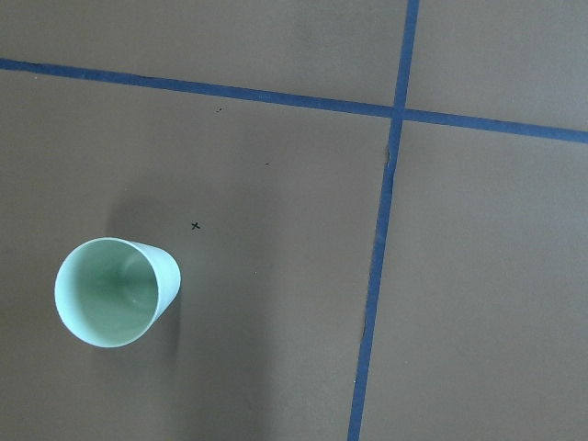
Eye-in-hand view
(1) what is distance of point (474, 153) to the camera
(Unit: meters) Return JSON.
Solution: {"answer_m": 0.378}
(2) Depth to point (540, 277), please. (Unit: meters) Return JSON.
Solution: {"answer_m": 0.375}
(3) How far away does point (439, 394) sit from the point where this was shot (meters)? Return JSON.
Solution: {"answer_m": 0.375}
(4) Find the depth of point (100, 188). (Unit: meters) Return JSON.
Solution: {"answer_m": 0.386}
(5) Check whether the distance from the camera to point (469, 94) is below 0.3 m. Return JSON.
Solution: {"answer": false}
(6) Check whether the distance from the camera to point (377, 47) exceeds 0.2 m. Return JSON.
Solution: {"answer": true}
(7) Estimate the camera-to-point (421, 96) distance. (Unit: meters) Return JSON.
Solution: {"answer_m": 0.380}
